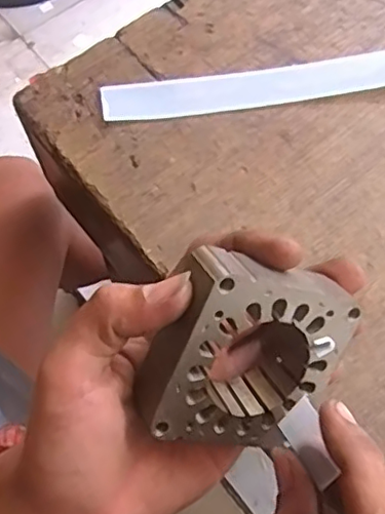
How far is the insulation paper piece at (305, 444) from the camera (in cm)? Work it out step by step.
Endpoints: (293, 407), (326, 491)
True size: about 3.6 cm
Size in the image = sqrt((326 - 293)^2 + (491 - 407)^2) = 90 px
Focal length: about 610 px
Depth = focal length * true size / size in the image = 610 * 3.6 / 90 = 24.4 cm
